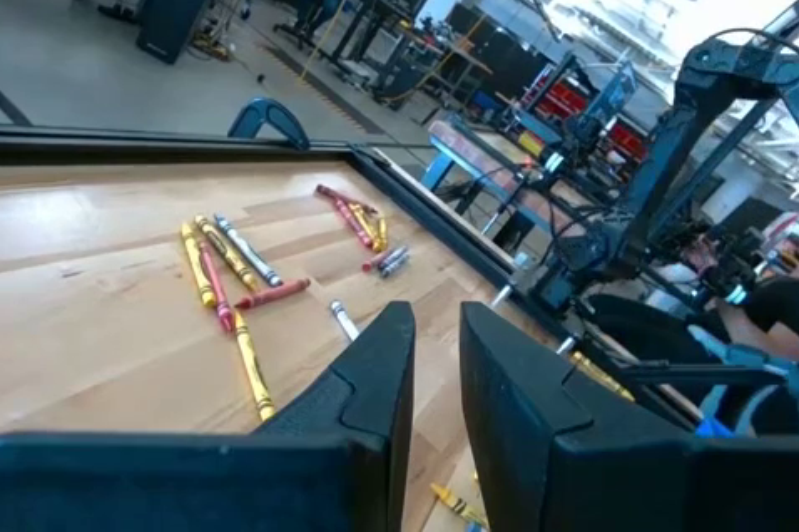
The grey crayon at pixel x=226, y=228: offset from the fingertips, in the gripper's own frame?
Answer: left by 151 mm, down by 95 mm, forward by 336 mm
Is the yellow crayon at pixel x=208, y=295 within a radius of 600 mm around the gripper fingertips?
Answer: yes
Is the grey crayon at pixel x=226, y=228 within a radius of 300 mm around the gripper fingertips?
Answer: no
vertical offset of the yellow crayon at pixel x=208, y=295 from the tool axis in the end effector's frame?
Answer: down by 113 mm
